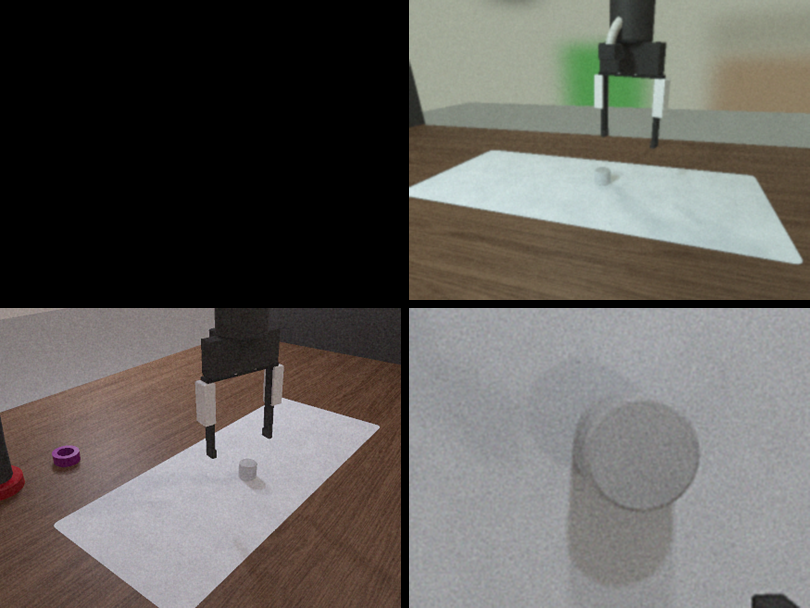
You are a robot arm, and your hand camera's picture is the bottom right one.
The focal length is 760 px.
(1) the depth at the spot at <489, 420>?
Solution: 23.6 cm
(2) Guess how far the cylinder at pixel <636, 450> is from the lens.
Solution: 21.6 cm
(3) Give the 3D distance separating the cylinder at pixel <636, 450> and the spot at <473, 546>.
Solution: 6.4 cm
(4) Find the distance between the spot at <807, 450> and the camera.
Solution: 25.4 cm
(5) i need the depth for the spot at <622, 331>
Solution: 23.9 cm
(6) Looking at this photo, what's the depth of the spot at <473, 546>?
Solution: 24.1 cm
